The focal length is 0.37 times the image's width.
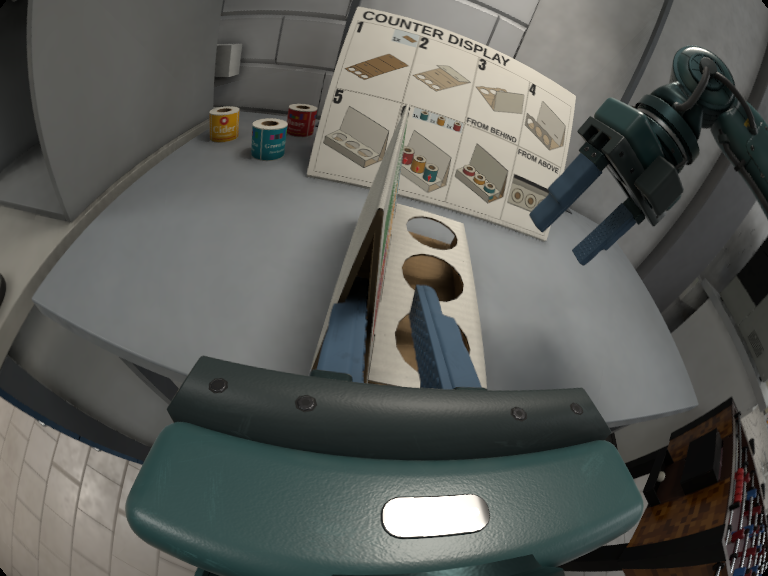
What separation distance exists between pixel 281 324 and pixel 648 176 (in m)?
0.32

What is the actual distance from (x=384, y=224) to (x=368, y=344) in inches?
2.65

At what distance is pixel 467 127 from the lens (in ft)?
1.25

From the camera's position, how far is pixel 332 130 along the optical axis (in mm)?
363

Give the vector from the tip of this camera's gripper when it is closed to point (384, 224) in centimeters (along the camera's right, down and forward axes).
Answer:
(-0.3, -2.7, -5.5)

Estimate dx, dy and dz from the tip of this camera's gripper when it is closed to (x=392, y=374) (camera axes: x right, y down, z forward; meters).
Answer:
(0.003, 0.050, 0.025)

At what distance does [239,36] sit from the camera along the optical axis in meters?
0.41

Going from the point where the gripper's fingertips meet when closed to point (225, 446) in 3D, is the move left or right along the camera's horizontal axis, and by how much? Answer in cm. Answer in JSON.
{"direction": "left", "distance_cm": 3.2}

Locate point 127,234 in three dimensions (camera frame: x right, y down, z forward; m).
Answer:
(-0.293, -0.061, 0.230)

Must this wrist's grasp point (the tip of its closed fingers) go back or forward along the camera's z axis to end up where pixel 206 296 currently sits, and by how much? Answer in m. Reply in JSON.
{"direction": "forward", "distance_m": 0.066}

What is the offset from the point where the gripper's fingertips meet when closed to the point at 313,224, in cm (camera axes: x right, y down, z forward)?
(-8.4, -7.8, 16.5)

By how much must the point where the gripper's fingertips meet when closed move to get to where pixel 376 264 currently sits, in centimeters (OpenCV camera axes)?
(-0.5, -1.4, -4.9)

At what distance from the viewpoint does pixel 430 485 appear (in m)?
0.04

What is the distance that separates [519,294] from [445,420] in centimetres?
32.2

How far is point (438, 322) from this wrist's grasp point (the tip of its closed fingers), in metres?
0.04

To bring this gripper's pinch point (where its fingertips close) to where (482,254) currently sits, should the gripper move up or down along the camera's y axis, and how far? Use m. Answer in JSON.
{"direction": "up", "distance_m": 0.050}

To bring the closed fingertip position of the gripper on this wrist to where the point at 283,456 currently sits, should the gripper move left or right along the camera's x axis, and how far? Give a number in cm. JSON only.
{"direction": "left", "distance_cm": 2.1}

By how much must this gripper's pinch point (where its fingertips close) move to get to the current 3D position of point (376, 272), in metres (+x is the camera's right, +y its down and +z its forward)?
(-0.006, -0.011, -0.046)

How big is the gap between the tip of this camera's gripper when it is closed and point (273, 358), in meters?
0.11

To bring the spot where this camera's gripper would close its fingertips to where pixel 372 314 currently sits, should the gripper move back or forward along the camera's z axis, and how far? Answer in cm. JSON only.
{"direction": "back", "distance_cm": 2.9}
